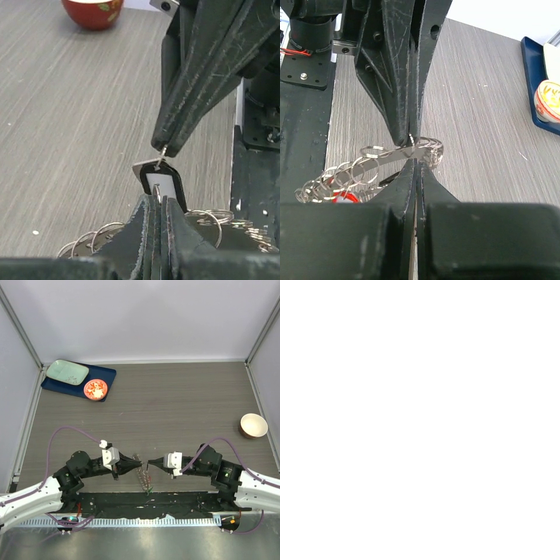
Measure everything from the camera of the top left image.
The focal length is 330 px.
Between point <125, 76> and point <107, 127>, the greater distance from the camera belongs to point <125, 76>.
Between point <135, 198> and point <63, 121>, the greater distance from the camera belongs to point <63, 121>.
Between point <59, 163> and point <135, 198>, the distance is 103 millimeters.
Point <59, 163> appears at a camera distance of 397 millimeters.
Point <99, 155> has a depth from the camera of 405 millimeters.
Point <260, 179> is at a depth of 373 millimeters.
